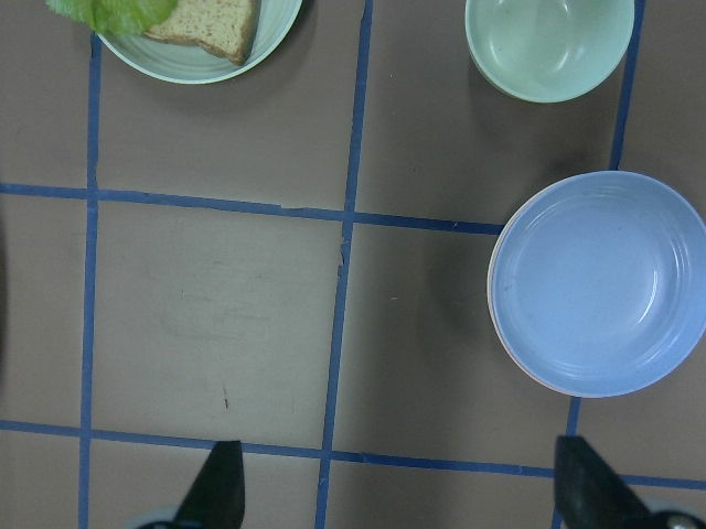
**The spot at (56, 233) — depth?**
Maybe 48.9 centimeters.

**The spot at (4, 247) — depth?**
Maybe 49.1 centimeters.

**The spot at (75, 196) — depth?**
Maybe 48.5 centimeters.

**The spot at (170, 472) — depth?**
Maybe 52.0 centimeters.

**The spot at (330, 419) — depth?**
Maybe 51.3 centimeters.

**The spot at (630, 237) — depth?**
Maybe 48.2 centimeters.

